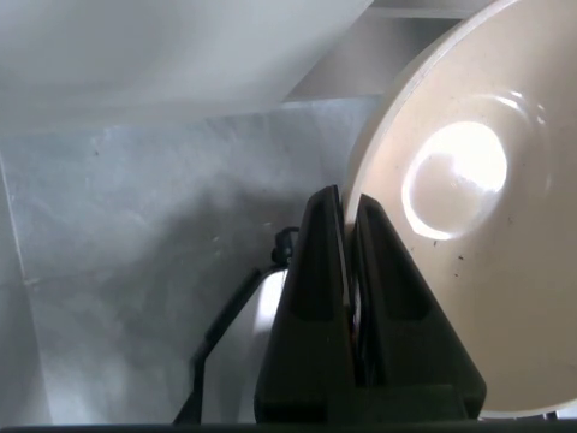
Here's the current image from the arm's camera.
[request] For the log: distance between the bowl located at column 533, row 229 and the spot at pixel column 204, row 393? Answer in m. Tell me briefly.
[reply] Somewhere around 0.454 m.
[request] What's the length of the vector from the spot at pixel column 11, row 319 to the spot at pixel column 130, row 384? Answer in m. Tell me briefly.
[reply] Just about 0.223 m.
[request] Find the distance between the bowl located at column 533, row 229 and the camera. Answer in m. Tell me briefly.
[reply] Around 0.158 m.
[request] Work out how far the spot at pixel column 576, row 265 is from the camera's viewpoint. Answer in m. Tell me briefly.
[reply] 0.151 m from the camera.
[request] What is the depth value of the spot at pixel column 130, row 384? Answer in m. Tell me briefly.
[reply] 0.697 m or so.
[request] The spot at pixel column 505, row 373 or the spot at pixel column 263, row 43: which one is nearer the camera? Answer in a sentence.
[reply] The spot at pixel column 505, row 373 is in front.
